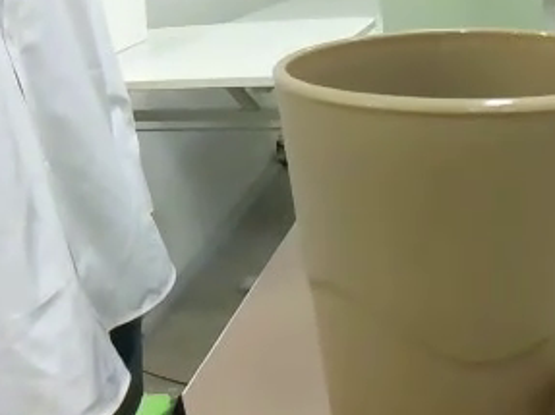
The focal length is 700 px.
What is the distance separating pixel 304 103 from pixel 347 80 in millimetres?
52

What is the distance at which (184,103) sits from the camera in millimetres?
1190

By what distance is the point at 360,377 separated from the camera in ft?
0.483

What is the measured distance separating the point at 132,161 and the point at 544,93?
0.472 metres

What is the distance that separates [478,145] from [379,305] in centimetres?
3.9

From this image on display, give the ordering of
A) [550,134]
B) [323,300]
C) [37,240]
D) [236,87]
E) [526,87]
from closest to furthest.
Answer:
[550,134], [323,300], [526,87], [37,240], [236,87]

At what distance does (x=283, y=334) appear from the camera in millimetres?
345

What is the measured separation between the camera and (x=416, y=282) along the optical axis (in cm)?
12.6

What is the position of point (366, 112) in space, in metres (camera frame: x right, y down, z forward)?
(0.015, -0.016, 0.115)

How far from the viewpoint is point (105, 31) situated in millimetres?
591

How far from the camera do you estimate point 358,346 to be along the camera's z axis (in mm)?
143

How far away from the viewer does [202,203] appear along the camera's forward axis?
2.403 m

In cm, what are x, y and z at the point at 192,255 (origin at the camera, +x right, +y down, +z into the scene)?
(-28.7, 16.3, 234.9)

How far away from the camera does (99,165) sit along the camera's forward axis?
1.740ft

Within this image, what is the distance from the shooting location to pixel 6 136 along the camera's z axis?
40.1cm

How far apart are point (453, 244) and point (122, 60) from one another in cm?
117.3

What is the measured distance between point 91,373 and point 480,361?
34.2 centimetres

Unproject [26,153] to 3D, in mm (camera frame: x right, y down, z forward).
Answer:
(-157, -33, 419)

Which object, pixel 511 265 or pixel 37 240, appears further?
pixel 37 240

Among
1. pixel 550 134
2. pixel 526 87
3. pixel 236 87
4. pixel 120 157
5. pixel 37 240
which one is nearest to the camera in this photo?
pixel 550 134

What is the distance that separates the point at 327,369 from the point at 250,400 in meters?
0.146

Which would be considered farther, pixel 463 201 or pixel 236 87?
pixel 236 87
